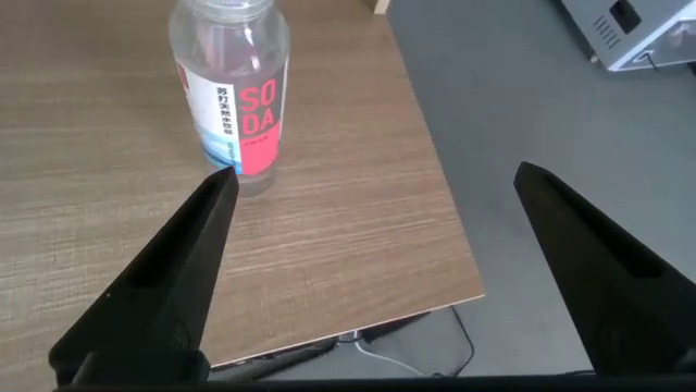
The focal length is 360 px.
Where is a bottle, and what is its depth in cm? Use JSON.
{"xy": [228, 33], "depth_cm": 14.8}
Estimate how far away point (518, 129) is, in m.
1.405
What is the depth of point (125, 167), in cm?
27.7
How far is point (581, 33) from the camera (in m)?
1.677
